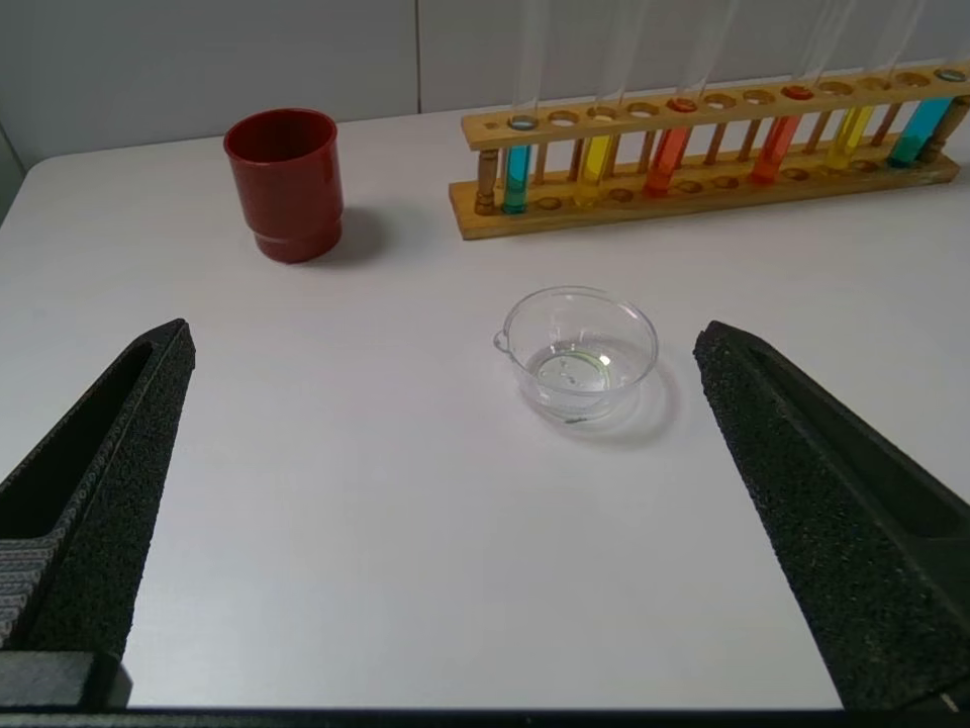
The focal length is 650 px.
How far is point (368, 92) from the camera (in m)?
0.646
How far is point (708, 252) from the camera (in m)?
0.490
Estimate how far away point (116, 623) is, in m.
0.089
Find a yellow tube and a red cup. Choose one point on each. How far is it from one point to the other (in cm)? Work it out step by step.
Yellow tube: pixel (855, 119), depth ~ 49.5 cm
Red cup: pixel (280, 145), depth ~ 50.8 cm
Offset across the image ~ 44.3 cm
Depth offset = 50.8 - 49.5 = 1.3 cm
Distance = sqrt(offset across the image**2 + depth offset**2) = sqrt(44.3**2 + 1.3**2) = 44.3 cm
